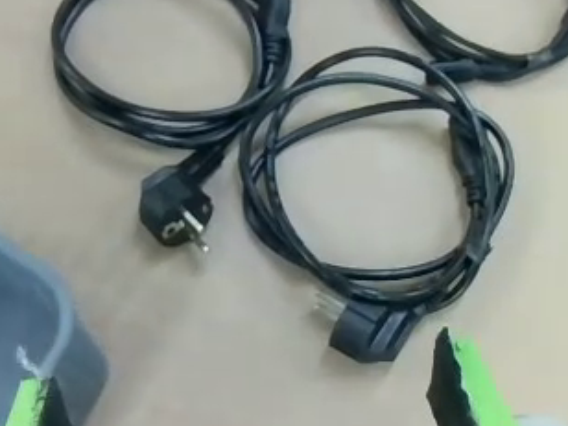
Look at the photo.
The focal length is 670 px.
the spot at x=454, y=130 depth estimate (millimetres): 400
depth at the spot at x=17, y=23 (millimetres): 429
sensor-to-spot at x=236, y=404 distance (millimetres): 351
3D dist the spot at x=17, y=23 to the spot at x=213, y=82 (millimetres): 149
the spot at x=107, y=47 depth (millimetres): 425
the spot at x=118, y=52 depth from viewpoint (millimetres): 424
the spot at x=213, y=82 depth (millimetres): 419
